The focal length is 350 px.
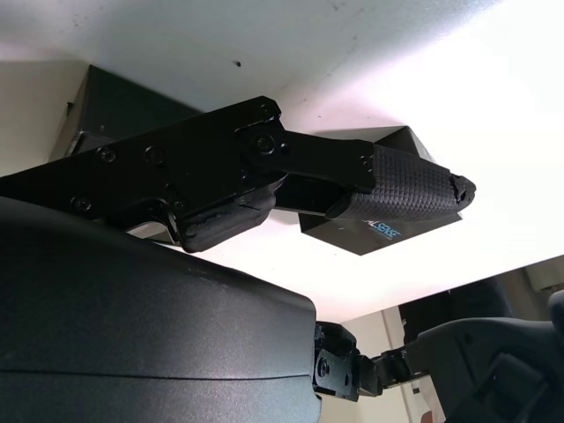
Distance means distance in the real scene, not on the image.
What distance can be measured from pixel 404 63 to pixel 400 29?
20 mm

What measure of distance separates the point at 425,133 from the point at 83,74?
7.48 inches

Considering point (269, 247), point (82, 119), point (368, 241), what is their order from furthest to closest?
point (269, 247)
point (368, 241)
point (82, 119)

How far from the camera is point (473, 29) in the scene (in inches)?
6.12

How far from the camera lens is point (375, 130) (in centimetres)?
21.2

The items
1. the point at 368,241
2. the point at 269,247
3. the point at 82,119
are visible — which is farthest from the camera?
the point at 269,247

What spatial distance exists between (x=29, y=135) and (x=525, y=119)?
0.945 ft

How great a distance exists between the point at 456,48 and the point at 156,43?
136 millimetres

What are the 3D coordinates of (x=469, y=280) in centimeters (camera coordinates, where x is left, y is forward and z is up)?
(-33.1, 63.3, -12.6)

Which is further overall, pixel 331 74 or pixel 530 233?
pixel 530 233

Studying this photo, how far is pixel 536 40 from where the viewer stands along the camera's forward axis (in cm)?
16.5

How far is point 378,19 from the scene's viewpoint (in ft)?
0.477

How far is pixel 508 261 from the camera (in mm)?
542

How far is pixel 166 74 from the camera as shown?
15.5 cm

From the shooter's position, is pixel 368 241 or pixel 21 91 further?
pixel 368 241

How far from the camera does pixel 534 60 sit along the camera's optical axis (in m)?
0.176

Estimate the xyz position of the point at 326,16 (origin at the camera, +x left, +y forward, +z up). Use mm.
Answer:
(-15, 141, 80)

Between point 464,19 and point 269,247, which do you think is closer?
point 464,19

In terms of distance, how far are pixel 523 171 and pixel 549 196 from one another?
79mm

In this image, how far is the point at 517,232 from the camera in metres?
0.414

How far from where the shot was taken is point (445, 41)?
0.159 metres

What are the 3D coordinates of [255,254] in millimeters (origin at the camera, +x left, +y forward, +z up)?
(37, 375, -45)

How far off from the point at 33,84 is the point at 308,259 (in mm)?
316
